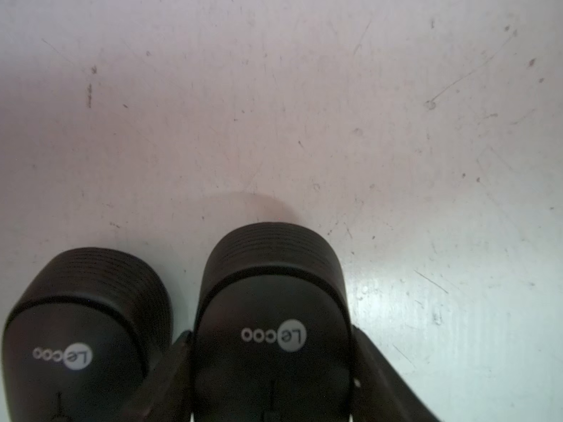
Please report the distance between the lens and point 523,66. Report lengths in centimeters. ~12.6 centimeters
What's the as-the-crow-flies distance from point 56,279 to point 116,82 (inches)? ~3.4 inches
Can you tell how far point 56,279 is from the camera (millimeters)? ~90 millimeters
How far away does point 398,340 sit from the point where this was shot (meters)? ~0.129 meters
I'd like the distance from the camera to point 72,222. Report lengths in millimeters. ~111 millimeters
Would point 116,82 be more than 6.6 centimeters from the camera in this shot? yes
